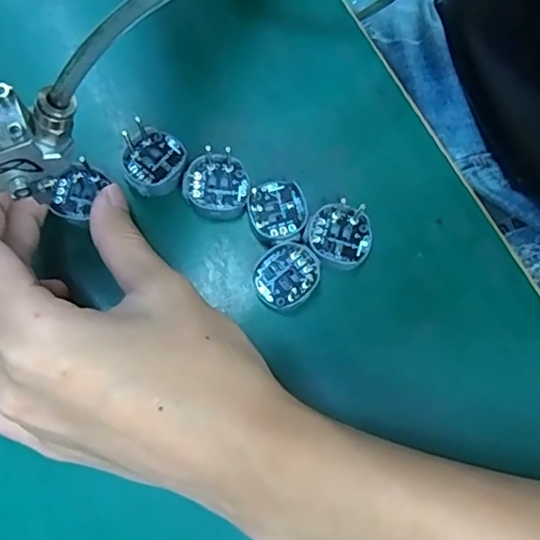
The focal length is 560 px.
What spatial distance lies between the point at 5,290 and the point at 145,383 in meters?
0.053

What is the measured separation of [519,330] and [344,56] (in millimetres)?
147

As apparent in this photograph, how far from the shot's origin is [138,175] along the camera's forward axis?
244 mm

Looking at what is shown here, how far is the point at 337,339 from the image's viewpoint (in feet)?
0.788

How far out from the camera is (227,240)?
251 mm

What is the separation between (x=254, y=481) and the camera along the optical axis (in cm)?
18.4

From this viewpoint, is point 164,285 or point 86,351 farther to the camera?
point 164,285

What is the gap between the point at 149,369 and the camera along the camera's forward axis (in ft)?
0.583

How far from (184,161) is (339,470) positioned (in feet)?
0.469

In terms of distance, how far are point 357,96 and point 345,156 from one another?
30 mm

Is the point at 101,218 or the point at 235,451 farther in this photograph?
the point at 101,218

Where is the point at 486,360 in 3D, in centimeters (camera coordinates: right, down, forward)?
(9.1, 3.8, 23.6)

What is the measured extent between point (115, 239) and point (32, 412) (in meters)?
0.073

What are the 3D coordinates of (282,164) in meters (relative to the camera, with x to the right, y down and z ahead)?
(0.006, -0.047, 0.254)

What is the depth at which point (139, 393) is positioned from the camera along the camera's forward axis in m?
0.175

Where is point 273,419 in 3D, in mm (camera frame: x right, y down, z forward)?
(1, 49, 183)

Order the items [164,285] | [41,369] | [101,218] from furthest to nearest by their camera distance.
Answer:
[101,218] → [164,285] → [41,369]

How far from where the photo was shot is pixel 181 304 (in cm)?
19.8

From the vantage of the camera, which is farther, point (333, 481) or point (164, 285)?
point (164, 285)

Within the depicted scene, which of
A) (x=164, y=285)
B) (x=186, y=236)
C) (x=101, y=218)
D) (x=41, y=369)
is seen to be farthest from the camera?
(x=186, y=236)

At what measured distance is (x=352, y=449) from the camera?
0.596 ft

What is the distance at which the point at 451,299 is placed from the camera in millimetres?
244
